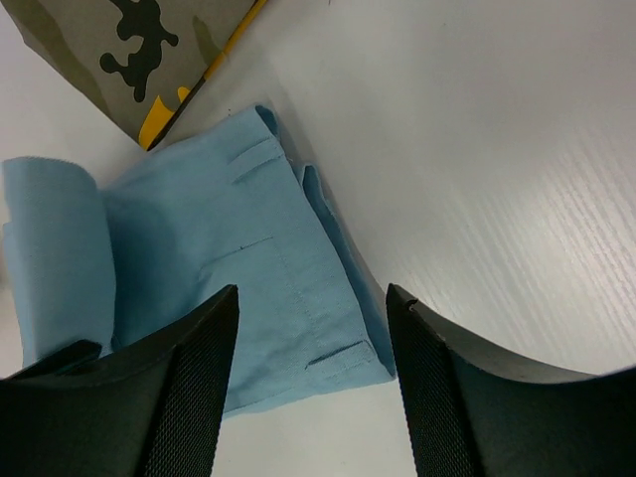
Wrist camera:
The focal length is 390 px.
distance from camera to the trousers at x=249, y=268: 286 mm.
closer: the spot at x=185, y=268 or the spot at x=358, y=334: The spot at x=358, y=334.
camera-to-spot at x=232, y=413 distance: 329 mm.
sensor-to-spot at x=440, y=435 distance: 88 mm.
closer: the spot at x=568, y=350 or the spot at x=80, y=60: The spot at x=568, y=350.
